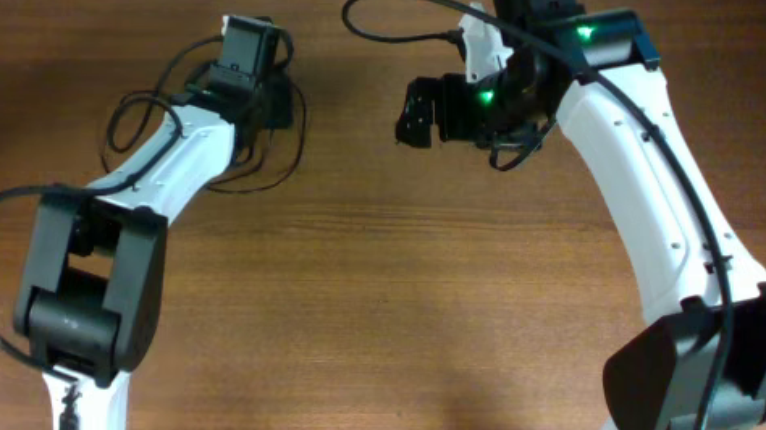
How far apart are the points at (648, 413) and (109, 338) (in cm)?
36.4
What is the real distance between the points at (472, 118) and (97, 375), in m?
0.405
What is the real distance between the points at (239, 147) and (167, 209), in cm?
17.3
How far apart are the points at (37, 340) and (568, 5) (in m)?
0.491
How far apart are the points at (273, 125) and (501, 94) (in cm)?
30.9
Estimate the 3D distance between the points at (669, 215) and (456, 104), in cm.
26.5
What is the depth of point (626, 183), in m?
0.492
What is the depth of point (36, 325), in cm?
53.8
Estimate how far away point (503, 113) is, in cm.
65.8
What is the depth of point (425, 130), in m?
0.713
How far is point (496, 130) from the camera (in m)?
0.685
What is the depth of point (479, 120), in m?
0.688
